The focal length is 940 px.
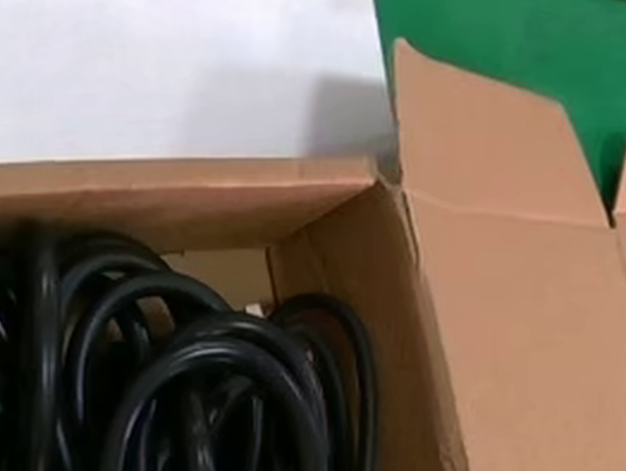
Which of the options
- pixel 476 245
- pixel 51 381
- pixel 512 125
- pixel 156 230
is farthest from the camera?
pixel 512 125

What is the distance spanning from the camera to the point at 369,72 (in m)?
0.315

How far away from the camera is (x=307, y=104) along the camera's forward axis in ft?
0.970

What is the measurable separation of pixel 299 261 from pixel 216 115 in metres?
0.049

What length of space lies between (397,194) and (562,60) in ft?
0.581

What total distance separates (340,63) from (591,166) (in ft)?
0.426

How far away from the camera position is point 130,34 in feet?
0.868

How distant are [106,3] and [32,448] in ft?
0.438

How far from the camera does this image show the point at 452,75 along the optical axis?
0.300 metres

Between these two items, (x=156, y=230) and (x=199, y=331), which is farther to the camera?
(x=156, y=230)

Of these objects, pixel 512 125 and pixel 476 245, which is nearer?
pixel 476 245

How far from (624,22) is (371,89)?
16.3 centimetres

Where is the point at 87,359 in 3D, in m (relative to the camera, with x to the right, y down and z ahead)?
(-0.048, 0.026, 0.195)

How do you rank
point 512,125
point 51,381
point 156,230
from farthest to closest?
point 512,125
point 156,230
point 51,381

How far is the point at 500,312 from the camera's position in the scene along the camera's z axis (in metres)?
0.275

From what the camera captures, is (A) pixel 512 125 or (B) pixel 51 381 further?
(A) pixel 512 125

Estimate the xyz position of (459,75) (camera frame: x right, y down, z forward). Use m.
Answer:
(0.044, -0.048, 0.304)

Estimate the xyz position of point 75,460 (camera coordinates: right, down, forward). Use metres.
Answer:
(-0.049, 0.046, 0.188)

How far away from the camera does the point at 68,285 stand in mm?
195

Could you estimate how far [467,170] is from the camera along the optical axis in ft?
0.943

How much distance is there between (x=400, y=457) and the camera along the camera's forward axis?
23.7 centimetres

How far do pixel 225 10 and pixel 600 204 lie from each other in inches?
6.80

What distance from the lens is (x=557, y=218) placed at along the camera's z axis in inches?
13.28
